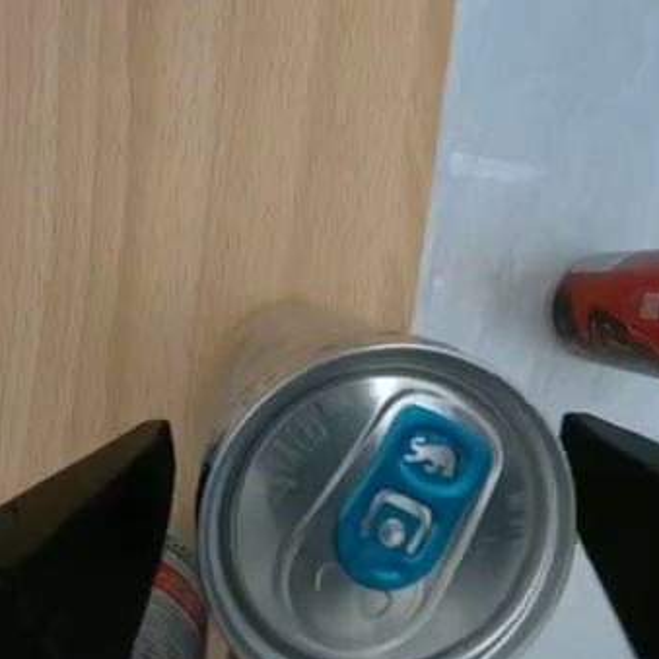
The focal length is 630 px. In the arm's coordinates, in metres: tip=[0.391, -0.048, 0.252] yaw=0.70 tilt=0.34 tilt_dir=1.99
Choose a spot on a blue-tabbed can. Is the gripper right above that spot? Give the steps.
Blue-tabbed can: at (378, 510)
Where the gripper would land: (366, 456)
Offset right in the image ~ -0.003 m
Offset up in the image ~ -0.002 m
Image right, in the arm's axes = (cos(yaw), sin(yaw)) = (cos(0.70), sin(0.70)) = (0.765, 0.644)
Image up, in the arm's axes = (-sin(yaw), cos(yaw)) = (-0.644, 0.765)
Move = offset right * image right + offset up * image up = -0.003 * (0.765, 0.644) + (-0.002) * (-0.644, 0.765) = (-0.001, -0.003) m
New position = tip + move = (0.391, -0.048) + (-0.001, -0.003) = (0.390, -0.051) m
Distance to move = sqrt((-0.001)**2 + (-0.003)**2) = 0.003 m
Lined up (within 0.02 m)? 0.003 < 0.02, so yes
